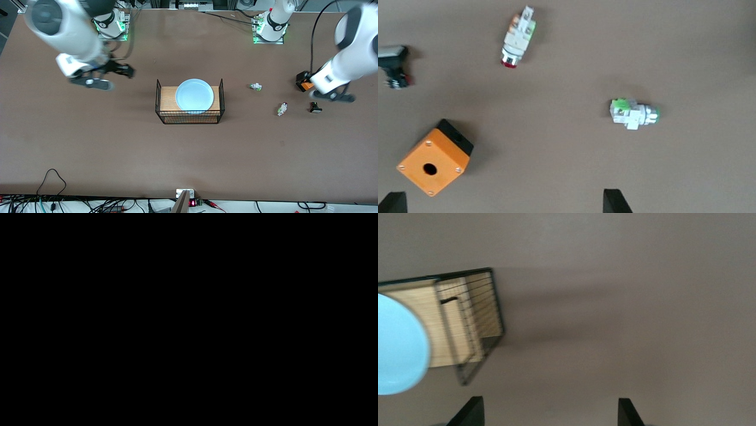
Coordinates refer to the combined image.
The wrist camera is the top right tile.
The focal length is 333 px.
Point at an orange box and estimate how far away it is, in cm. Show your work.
Pixel: (434, 157)
Edge pixels: (416, 185), (461, 134)
Size in the image = sqrt((461 - 416)**2 + (185 - 134)**2) = 68 px
Real size ~ 9.9 cm
Depth = focal length * real size / size in the image = 333 * 9.9 / 68 = 48.5 cm
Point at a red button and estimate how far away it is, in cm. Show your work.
Pixel: (519, 36)
Edge pixels: (506, 67), (530, 7)
Size in the image = sqrt((530 - 506)**2 + (67 - 7)**2) = 65 px
Real size ~ 8.6 cm
Depth = focal length * real size / size in the image = 333 * 8.6 / 65 = 44.1 cm
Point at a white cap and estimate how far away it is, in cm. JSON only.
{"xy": [390, 64], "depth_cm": 46.6}
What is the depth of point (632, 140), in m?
0.509
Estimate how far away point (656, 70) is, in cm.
46.5
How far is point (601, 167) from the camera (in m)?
0.532
